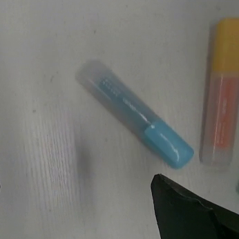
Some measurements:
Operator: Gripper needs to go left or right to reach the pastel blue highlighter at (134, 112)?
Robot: right
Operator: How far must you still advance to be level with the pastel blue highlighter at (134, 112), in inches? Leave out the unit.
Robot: 3.4
